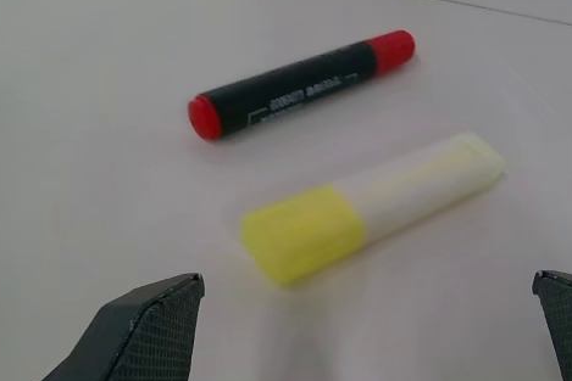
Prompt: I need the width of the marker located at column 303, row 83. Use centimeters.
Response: 1.8 centimeters

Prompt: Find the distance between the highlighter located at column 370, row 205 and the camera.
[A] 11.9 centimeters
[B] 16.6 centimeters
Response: B

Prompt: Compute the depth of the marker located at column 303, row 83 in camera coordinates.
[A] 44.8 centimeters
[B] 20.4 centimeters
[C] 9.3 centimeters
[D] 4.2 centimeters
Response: B

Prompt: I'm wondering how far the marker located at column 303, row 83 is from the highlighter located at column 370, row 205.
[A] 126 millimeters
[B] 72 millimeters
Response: B

